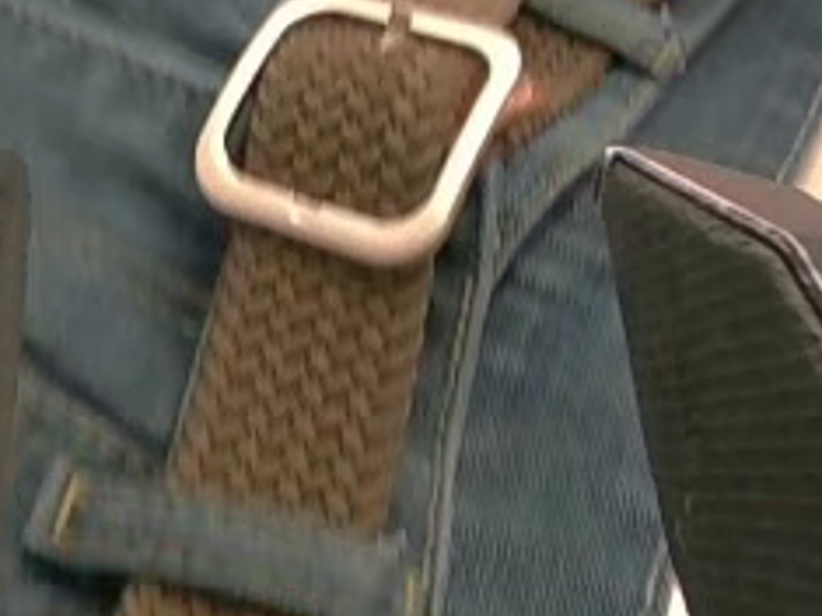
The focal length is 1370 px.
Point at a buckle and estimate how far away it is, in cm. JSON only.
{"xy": [365, 239], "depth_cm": 20.2}
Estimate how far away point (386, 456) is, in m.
0.189
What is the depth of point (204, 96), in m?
0.241
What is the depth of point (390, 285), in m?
0.203
